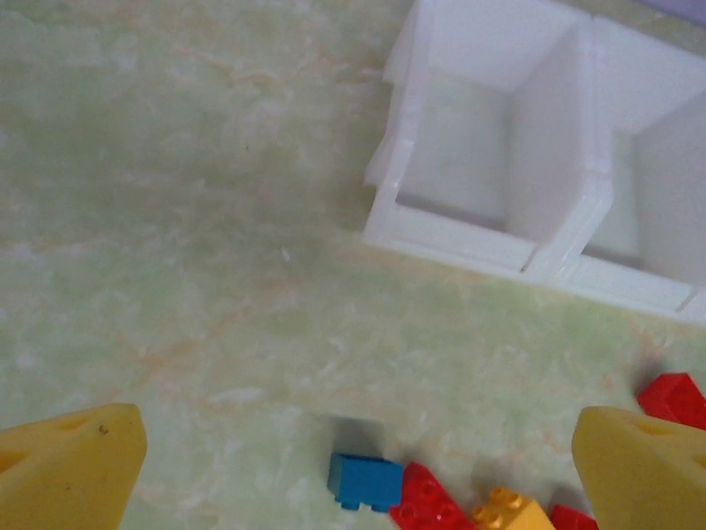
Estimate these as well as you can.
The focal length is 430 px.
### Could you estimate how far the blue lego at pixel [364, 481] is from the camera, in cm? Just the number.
22

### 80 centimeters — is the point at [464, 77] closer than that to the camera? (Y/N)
Y.

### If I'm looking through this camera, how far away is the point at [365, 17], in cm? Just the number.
34

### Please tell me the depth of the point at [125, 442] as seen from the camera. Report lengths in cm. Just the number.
9

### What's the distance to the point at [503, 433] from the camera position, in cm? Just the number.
27

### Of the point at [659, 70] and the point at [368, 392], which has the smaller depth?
point at [368, 392]

